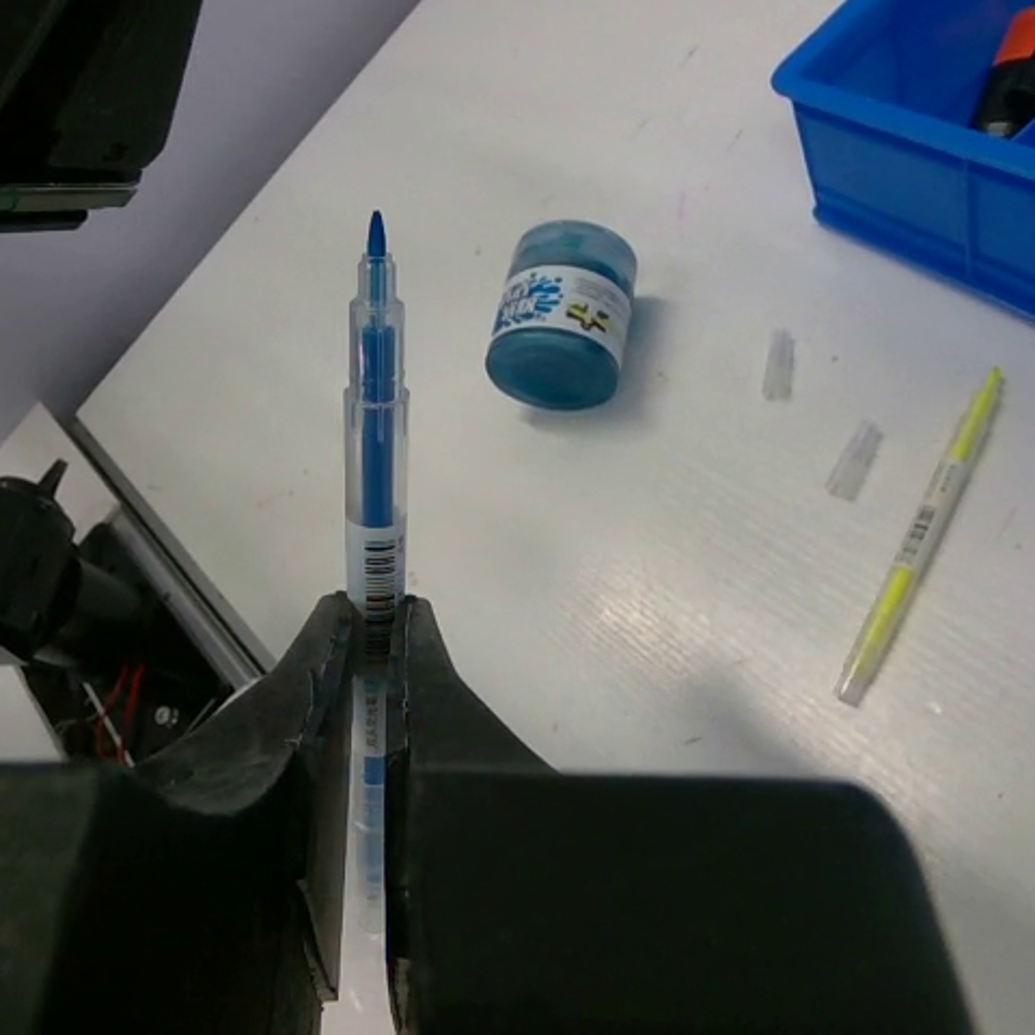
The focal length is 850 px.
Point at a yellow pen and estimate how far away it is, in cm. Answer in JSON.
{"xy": [954, 473], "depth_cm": 31.7}
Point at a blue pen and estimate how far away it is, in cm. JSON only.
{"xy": [374, 399], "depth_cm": 12.3}
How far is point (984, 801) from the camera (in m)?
0.273
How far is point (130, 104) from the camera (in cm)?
13.7
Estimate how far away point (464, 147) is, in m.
0.581
